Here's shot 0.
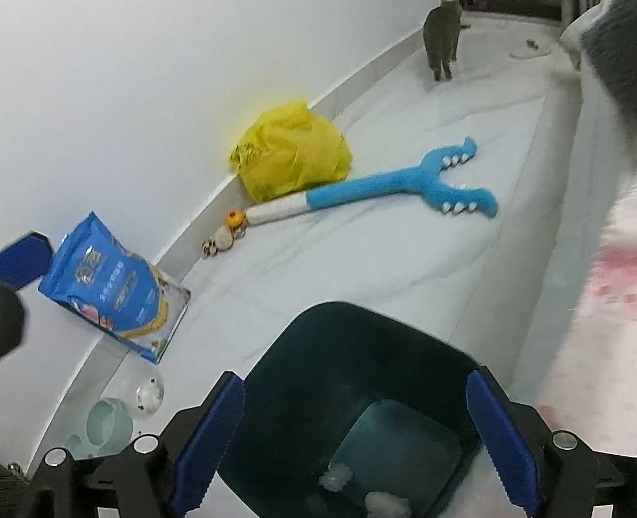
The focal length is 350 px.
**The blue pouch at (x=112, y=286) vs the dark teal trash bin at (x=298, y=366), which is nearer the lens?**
the dark teal trash bin

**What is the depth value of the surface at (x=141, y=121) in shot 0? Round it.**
71 cm

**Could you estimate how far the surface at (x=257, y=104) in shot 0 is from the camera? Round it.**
95 cm

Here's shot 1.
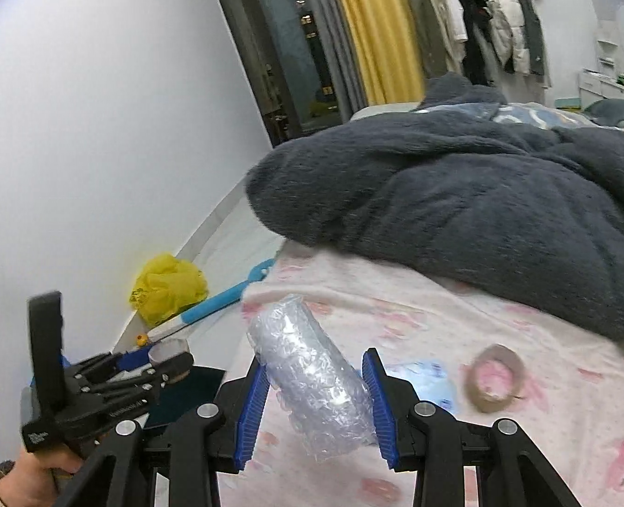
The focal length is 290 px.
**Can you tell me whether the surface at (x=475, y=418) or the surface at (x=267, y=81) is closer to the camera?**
the surface at (x=475, y=418)

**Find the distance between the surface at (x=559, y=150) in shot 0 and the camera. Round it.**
74 cm

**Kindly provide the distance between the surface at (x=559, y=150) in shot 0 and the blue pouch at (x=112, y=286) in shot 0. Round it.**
116 cm

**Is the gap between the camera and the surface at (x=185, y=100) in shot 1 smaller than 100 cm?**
no

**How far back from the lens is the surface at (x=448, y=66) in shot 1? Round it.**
125 cm

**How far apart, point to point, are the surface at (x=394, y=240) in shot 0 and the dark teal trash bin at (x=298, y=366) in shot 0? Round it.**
44 cm

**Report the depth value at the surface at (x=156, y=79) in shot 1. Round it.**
113 cm

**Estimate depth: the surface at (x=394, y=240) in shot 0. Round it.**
74 cm

